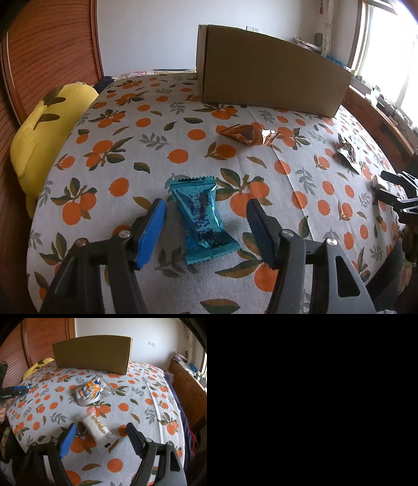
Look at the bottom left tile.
From where this photo was taken, how far away is the white snack bar @ (99, 431)?
a. 102mm
b. 222mm
c. 47mm
d. 22mm
a
What would a ruler say the silver-and-orange pouch @ (92, 391) is, lengthwise?
a. 44mm
b. 81mm
b
